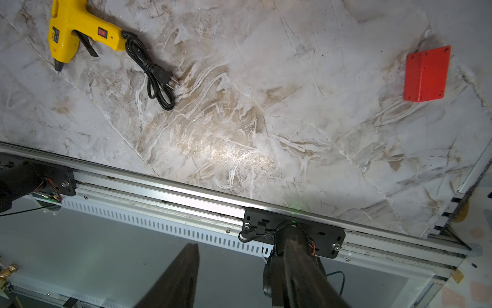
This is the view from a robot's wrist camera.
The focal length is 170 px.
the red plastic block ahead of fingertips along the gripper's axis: 0.176 m
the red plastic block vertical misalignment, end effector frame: 0.084 m up
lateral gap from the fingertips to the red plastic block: 0.229 m right
